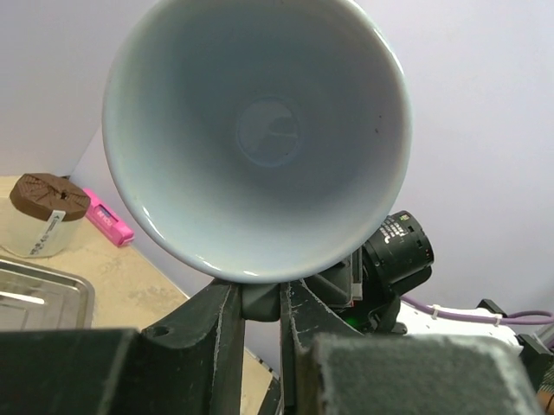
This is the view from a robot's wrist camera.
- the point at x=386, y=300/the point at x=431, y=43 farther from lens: The point at x=431, y=43.
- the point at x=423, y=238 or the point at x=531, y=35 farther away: The point at x=531, y=35.
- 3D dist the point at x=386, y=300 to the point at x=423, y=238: 0.068 m.
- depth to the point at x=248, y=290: 0.114 m.
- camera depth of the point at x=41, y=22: 0.553 m.
